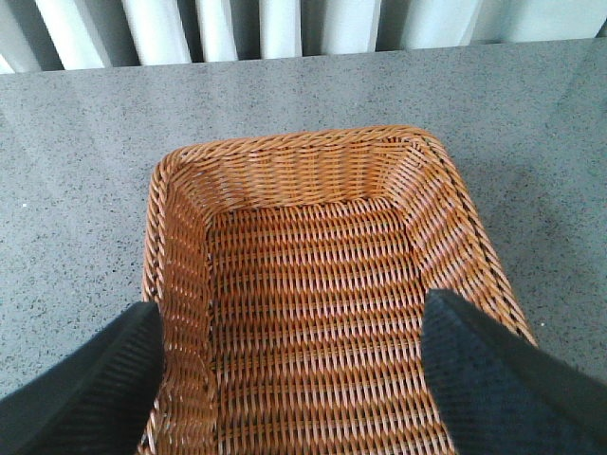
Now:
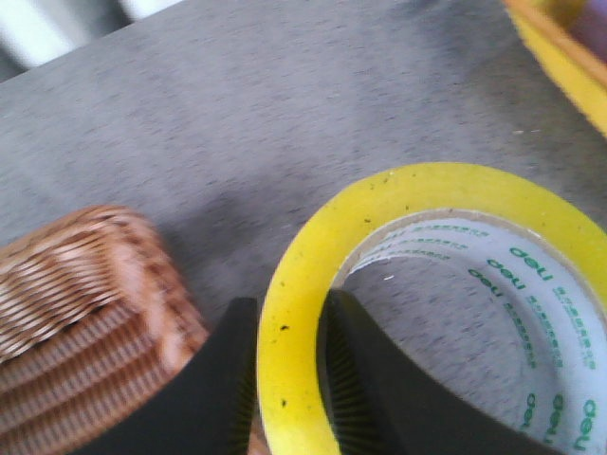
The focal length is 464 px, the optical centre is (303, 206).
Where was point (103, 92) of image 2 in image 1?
[384, 81]
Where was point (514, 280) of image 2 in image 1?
out of view
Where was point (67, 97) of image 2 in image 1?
[359, 76]
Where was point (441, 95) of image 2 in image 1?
out of view
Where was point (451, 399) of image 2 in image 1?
on the gripper
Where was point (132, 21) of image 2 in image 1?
[409, 48]
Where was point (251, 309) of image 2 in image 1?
on the gripper
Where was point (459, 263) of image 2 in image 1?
out of view
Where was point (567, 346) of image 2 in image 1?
out of view
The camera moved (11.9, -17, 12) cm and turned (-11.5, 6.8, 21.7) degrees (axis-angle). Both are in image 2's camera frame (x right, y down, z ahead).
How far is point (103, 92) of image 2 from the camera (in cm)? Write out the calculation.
Match in image 1: (384, 81)
Lens distortion: small
Without the rotation = (384, 81) rotated by (11.5, -6.8, -21.7) degrees = (260, -35)
Disparity in x = 260 - 103 = 157 px
Pixels from centre = 260 - 303 = -43 px
Depth = (focal length * move right - pixels from centre * move ahead) / disparity = (464 * 11.9 - (-43) * 12) / 157 = (5521.6 - (-516)) / 157 = 6037.6 / 157 = 38.5 cm
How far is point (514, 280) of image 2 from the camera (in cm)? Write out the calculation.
Match in image 1: out of view, so can't triangulate
Depth by eye ~ 14.4 cm
